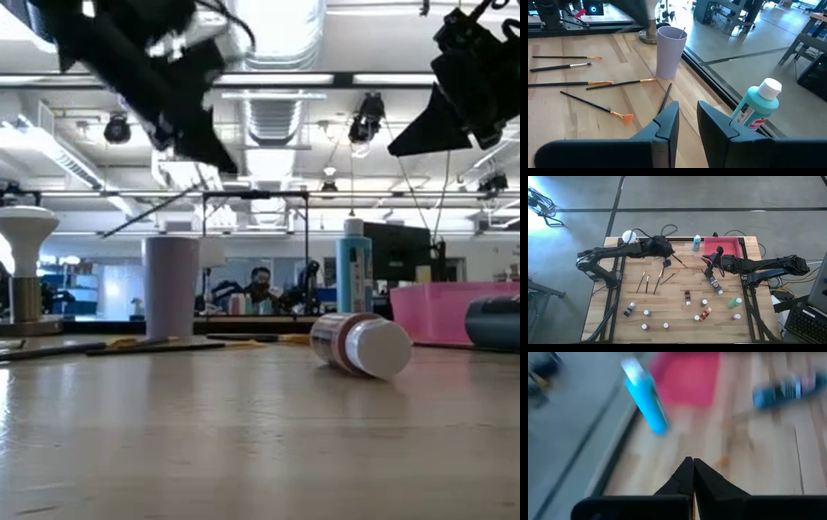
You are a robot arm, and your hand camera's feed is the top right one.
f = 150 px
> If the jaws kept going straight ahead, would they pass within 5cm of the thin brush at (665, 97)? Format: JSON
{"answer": false}
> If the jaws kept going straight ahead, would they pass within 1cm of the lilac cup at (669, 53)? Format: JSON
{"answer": false}
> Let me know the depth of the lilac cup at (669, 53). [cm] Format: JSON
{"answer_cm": 38.2}
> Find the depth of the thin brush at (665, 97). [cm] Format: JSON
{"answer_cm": 38.2}
